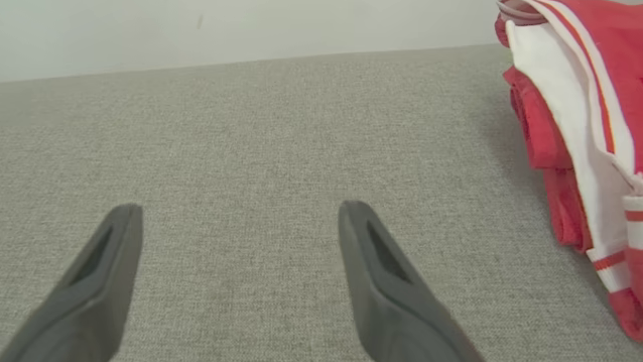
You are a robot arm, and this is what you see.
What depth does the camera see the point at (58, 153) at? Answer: The point at (58, 153) is at a depth of 29.7 cm.
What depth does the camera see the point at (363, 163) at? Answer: The point at (363, 163) is at a depth of 27.7 cm.
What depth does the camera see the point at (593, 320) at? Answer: The point at (593, 320) is at a depth of 19.4 cm.
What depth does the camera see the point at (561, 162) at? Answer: The point at (561, 162) is at a depth of 22.5 cm.
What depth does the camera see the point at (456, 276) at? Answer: The point at (456, 276) is at a depth of 21.0 cm.
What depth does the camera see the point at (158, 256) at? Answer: The point at (158, 256) is at a depth of 22.2 cm.
